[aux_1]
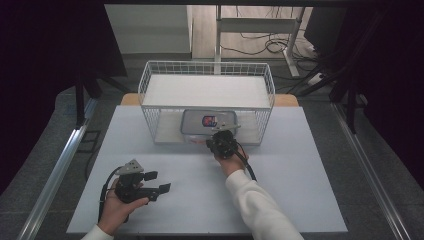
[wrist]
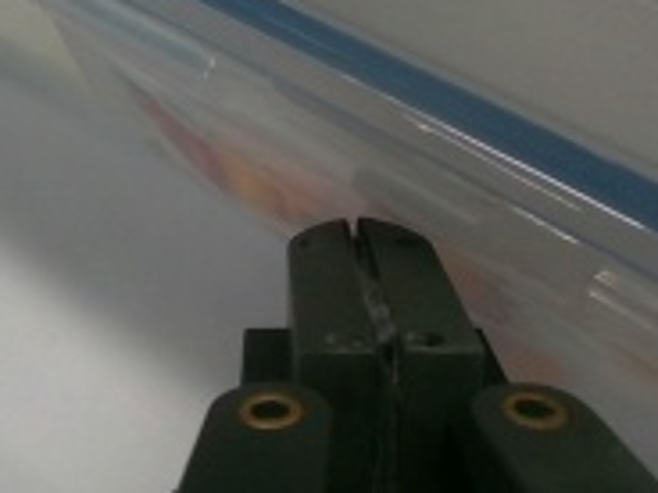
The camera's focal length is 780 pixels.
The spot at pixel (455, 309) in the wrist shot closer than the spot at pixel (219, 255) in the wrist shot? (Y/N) Y
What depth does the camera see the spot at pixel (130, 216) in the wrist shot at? approximately 184 millimeters
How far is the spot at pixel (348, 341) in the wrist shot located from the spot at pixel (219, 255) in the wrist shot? approximately 98 millimeters
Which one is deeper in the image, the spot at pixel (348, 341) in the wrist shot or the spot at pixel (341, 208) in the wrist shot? the spot at pixel (341, 208) in the wrist shot
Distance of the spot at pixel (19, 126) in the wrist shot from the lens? approximately 201 millimeters
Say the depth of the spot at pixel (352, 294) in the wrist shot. approximately 91 millimeters
